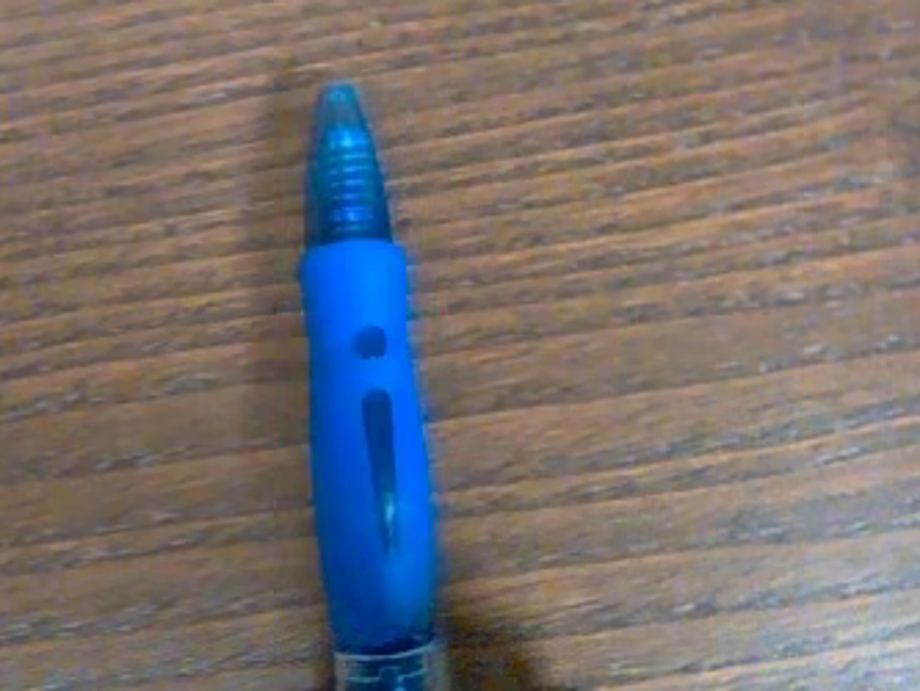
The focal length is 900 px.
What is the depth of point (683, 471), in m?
0.100
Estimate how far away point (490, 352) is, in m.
0.100
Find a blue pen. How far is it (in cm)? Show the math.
Position in the image: (368, 418)
Opposite edges: (317, 503), (430, 494)
Apparent size = √((430 − 317)² + (503 − 494)²) = 113 px
True size ≈ 1.1 cm
Depth = focal length × true size / apparent size = 900 × 1.1 / 113 = 8.8 cm
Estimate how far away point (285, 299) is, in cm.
10.0
